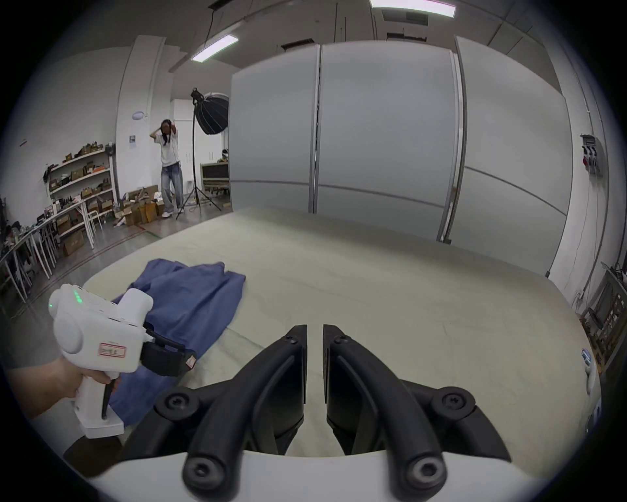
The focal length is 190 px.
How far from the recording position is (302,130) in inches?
48.29

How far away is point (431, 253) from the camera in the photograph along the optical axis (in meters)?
0.670

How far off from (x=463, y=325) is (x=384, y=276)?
0.854 feet

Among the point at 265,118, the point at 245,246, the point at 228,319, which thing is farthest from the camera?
the point at 265,118

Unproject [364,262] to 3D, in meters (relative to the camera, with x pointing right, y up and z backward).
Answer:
(0.165, -0.034, -0.579)

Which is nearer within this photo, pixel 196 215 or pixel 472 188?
pixel 472 188

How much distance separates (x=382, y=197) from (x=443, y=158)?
0.514 metres

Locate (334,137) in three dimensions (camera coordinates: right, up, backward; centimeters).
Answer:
(15.4, 82.0, -116.8)

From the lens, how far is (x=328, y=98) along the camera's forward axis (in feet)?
3.453

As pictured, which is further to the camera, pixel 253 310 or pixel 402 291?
pixel 402 291

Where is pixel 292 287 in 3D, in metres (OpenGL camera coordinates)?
(-0.051, -0.089, -0.450)

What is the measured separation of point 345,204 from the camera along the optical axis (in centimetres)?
134.0

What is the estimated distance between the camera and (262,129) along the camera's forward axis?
53.42 inches

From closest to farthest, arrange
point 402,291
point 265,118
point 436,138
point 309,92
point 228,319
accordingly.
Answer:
point 228,319 → point 402,291 → point 436,138 → point 309,92 → point 265,118

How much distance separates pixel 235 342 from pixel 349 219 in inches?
48.20

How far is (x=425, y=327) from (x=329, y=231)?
0.570m

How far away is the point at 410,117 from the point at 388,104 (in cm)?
17.0

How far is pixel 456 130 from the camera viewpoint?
0.783 metres

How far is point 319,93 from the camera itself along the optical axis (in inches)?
41.56

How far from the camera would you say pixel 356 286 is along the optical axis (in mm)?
463

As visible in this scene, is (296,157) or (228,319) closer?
(228,319)

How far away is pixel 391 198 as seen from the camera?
1177 mm

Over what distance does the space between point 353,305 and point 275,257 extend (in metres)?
0.294
